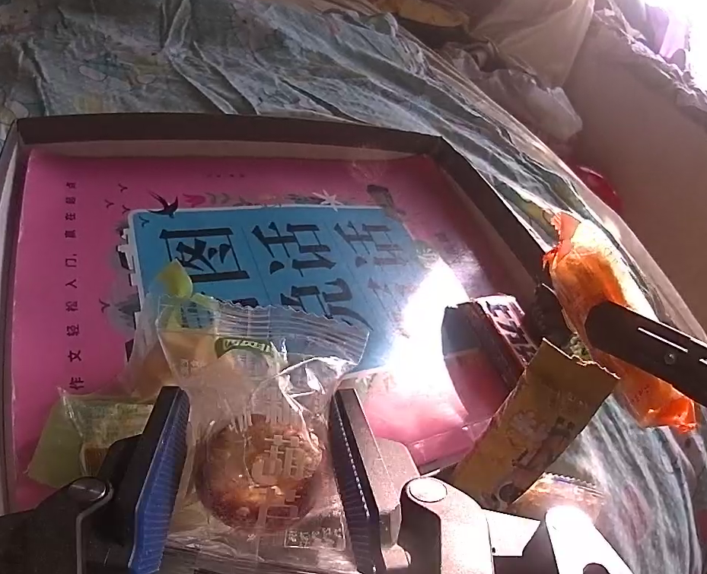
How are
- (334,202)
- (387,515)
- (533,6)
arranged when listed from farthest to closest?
(533,6)
(334,202)
(387,515)

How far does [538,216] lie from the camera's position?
0.376 metres

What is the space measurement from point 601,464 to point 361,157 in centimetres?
26.0

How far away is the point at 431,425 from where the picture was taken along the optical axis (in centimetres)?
20.3

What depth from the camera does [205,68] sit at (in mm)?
382

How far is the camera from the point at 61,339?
0.161 m

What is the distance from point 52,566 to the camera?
0.051 metres

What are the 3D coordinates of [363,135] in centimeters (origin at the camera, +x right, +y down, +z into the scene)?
(0.9, -10.7, 32.3)

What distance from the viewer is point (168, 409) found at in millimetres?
99

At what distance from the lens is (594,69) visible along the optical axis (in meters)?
1.522

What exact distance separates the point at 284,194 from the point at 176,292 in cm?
12.8

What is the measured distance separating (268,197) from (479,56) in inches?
59.98

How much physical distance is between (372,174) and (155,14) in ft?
1.067

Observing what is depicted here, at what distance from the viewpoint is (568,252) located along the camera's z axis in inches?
7.13

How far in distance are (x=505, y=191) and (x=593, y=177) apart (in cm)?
122.5

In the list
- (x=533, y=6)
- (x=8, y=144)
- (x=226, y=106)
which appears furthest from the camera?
(x=533, y=6)

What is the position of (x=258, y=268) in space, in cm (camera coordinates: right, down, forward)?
(-4.7, -0.9, 22.9)

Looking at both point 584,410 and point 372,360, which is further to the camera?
point 372,360

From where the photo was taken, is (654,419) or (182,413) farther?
(654,419)

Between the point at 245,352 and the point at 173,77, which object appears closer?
the point at 245,352

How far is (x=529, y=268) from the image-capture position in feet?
0.967

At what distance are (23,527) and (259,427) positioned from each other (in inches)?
2.13

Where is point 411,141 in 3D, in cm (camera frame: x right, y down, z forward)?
(4.6, -10.9, 34.2)
